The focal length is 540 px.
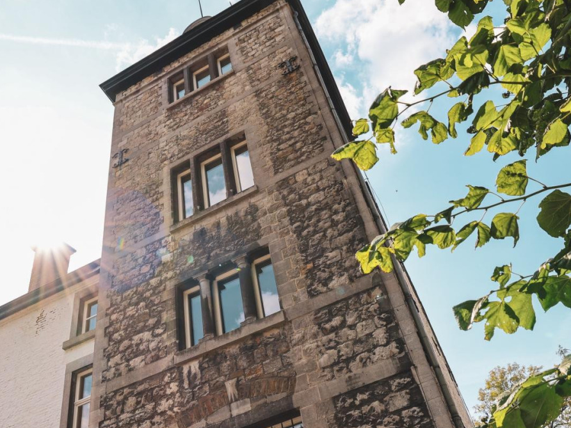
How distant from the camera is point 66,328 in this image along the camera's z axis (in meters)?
10.8

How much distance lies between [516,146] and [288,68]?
7.46m

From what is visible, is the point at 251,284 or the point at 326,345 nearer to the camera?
the point at 326,345

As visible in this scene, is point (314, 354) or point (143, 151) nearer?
point (314, 354)

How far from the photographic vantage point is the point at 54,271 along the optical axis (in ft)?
46.6

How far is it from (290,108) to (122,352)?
4.88 meters

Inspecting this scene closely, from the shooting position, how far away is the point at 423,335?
19.1 feet

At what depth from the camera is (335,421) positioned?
5.61 meters

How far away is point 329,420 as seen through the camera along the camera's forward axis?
5.65 m

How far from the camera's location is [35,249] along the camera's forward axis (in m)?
14.8

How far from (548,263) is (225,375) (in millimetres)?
4866

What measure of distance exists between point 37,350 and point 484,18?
1078 cm

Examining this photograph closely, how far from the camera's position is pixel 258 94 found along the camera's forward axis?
33.4ft

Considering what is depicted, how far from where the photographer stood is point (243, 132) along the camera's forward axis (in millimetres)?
9747

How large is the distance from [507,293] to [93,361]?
7.45 m

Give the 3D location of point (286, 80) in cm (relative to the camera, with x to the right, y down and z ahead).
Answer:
(2, -235, 1000)

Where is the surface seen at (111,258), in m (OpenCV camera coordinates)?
(-3.08, 0.80, 9.51)

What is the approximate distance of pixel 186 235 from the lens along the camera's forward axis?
8827 millimetres

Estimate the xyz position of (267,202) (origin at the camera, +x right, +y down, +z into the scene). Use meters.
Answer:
(-0.27, -0.15, 8.28)

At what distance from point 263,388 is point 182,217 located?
406 centimetres

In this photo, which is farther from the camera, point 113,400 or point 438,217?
point 113,400

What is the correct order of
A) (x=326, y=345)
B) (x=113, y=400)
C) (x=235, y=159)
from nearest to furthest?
(x=326, y=345), (x=113, y=400), (x=235, y=159)

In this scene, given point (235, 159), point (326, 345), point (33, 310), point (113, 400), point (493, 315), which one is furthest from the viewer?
point (33, 310)
